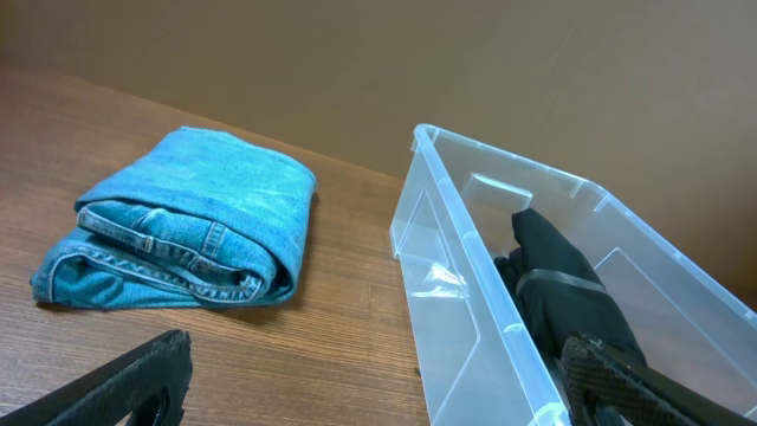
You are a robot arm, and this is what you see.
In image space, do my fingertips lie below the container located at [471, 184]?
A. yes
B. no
A. yes

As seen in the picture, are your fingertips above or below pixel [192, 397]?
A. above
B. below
A. above

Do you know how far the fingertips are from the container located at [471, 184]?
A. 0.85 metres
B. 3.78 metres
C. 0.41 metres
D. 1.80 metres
C. 0.41 metres

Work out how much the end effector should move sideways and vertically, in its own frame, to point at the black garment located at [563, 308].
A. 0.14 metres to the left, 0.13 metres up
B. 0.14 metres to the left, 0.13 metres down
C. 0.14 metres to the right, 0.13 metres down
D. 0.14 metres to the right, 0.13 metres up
C. 0.14 metres to the right, 0.13 metres down

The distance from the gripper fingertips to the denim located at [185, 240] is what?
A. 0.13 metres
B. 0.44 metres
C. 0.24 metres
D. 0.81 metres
C. 0.24 metres

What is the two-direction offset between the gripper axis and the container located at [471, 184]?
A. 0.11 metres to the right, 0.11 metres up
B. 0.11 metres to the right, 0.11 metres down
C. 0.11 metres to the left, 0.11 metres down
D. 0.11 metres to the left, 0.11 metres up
B. 0.11 metres to the right, 0.11 metres down

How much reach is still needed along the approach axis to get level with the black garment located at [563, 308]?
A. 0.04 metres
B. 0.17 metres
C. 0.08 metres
B. 0.17 metres

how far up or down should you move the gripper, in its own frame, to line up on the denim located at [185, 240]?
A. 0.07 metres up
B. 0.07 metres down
B. 0.07 metres down

